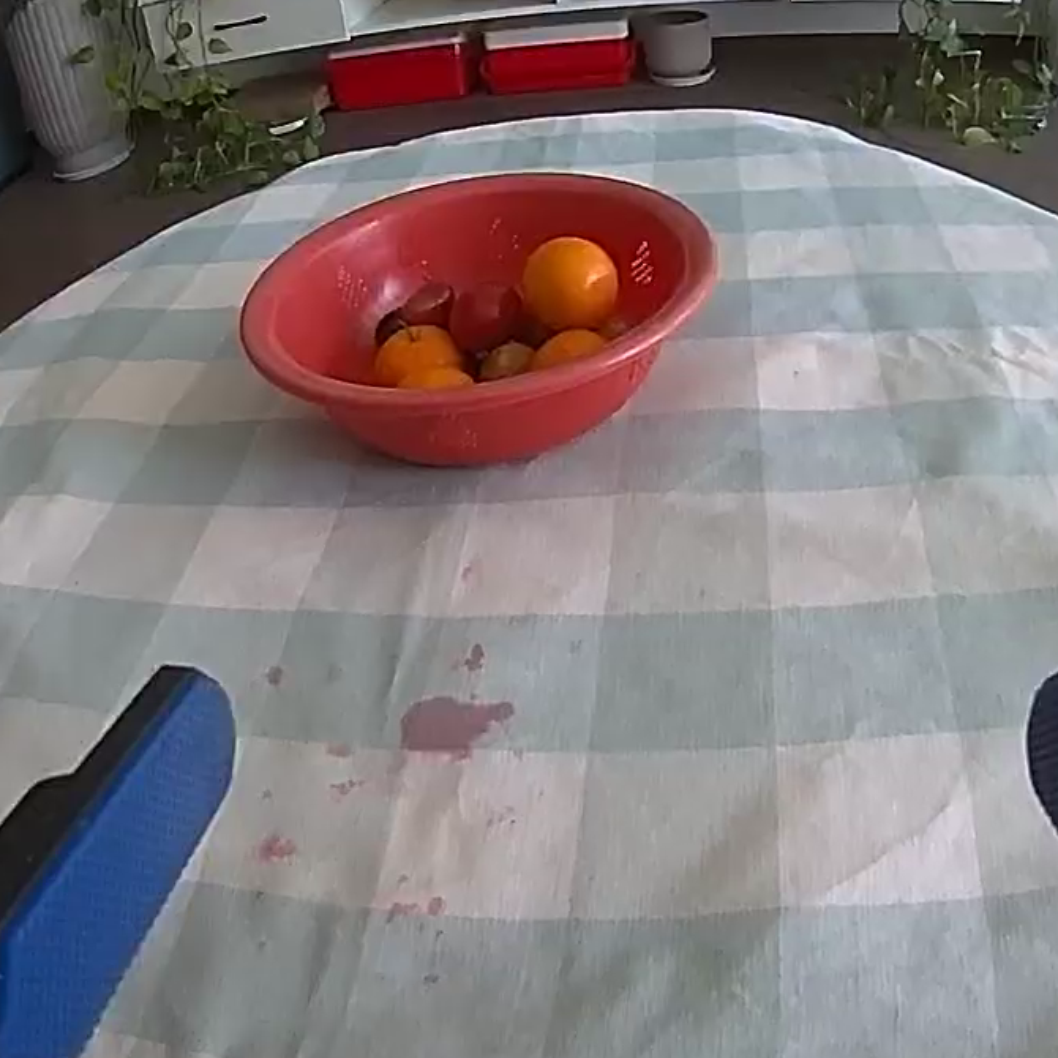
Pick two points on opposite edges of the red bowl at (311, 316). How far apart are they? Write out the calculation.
True span ≈ 17.7 cm
Opposite edges: (243, 346), (707, 295)
Span in pixels = √((707 - 243)² + (346 - 295)²) = 467 px
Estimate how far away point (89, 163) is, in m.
2.182
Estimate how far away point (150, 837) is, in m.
0.087
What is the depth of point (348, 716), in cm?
28.0
